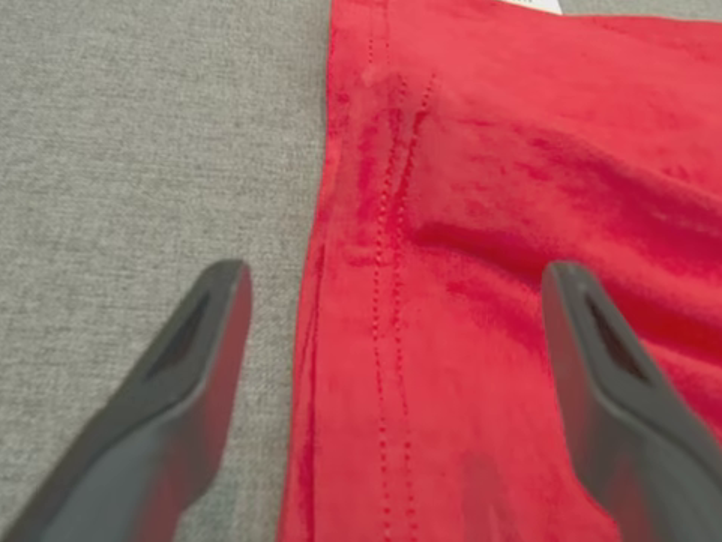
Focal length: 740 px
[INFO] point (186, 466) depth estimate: 0.081m
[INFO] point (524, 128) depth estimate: 0.175m
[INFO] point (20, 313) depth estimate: 0.153m
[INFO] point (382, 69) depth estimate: 0.188m
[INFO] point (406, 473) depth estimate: 0.137m
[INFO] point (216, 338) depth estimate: 0.088m
